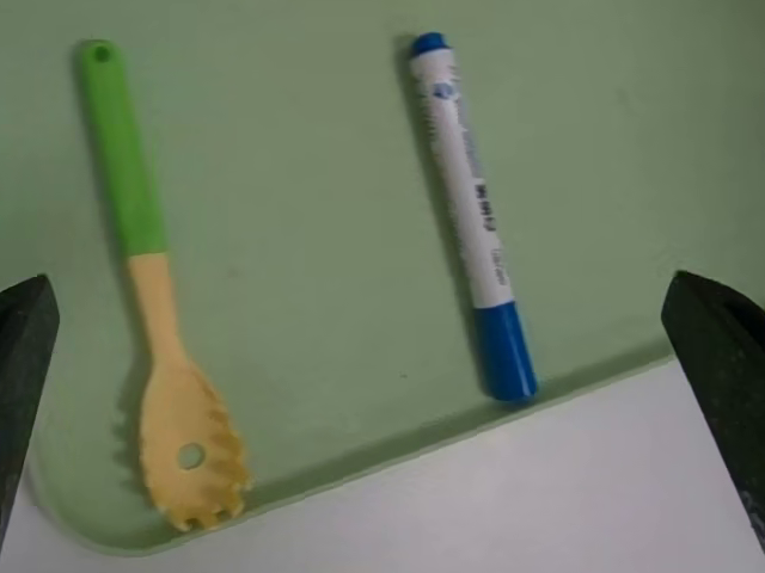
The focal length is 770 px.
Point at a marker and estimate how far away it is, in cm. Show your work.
Position in the image: (503, 350)
Edges: (423, 35), (516, 401)
Size in the image = √((516 − 423)² + (401 − 35)²) = 378 px
Physical size ≈ 14.5 cm
Depth = focal length × physical size / size in the image = 770 × 14.5 / 378 = 29.5 cm
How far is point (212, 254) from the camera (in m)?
0.288
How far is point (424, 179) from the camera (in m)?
0.305
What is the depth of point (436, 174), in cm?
30.6
